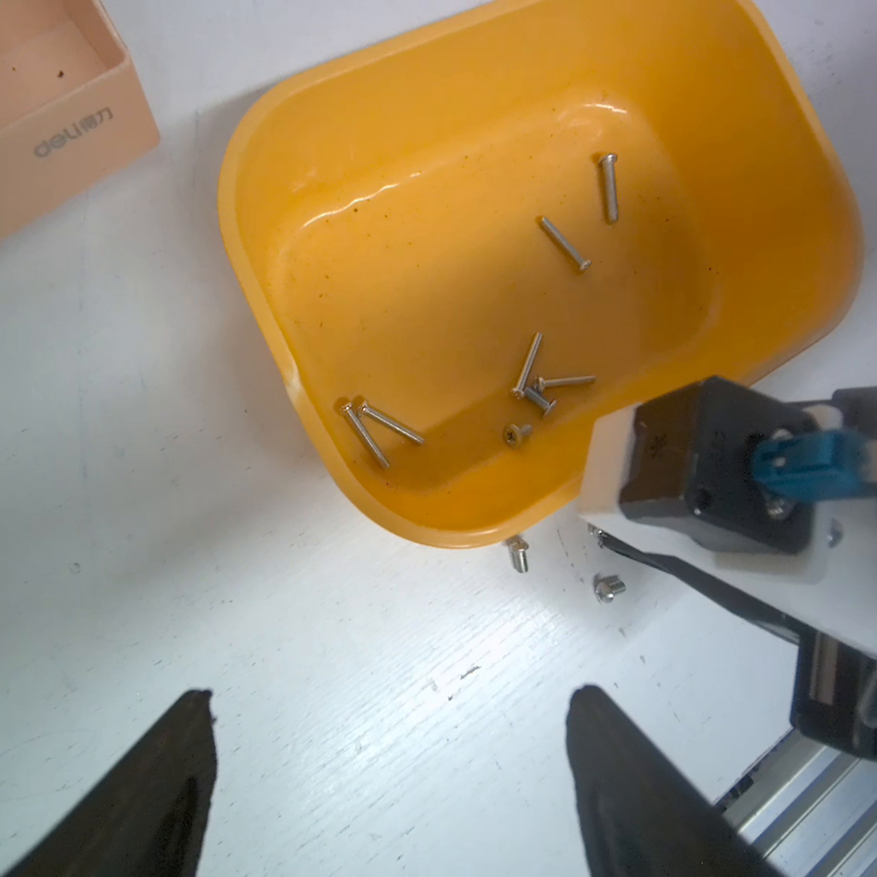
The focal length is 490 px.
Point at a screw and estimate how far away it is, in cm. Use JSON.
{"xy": [553, 232], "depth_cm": 24.7}
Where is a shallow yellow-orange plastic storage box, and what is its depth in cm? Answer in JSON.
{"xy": [397, 166], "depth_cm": 23.3}
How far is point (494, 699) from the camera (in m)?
0.223
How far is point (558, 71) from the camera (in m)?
0.236
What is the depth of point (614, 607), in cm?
23.7
